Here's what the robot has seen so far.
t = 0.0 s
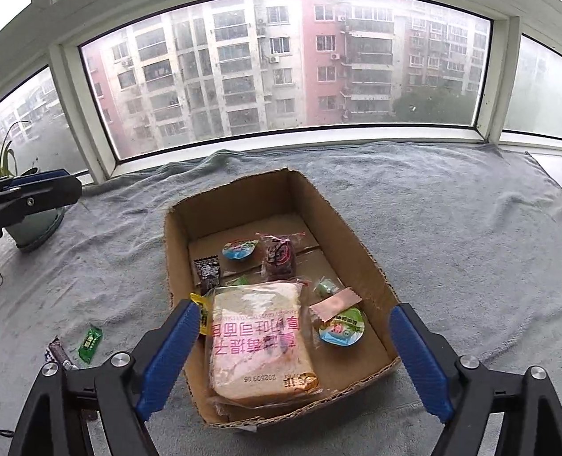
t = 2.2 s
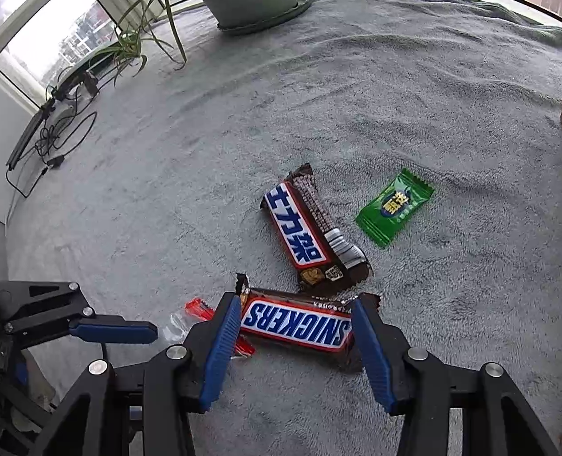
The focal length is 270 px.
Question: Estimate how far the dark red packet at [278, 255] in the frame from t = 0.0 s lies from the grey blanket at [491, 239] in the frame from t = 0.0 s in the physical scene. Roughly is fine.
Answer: 29 cm

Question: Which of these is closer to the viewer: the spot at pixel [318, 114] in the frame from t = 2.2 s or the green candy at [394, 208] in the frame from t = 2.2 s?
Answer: The green candy at [394, 208] in the frame from t = 2.2 s

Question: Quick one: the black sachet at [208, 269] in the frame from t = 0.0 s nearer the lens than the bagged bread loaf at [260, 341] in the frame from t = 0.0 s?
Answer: No

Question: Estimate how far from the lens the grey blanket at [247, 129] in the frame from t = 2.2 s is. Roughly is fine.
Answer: 22 cm

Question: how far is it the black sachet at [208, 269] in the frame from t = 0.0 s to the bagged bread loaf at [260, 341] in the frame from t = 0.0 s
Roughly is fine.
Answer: 12 cm

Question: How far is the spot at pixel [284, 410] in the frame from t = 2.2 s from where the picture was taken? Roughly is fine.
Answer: 13 cm

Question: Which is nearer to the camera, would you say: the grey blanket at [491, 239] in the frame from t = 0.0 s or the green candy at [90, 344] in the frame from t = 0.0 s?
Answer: The green candy

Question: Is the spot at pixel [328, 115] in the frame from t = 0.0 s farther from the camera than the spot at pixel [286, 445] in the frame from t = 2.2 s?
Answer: Yes

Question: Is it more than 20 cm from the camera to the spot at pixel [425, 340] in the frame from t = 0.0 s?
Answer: No

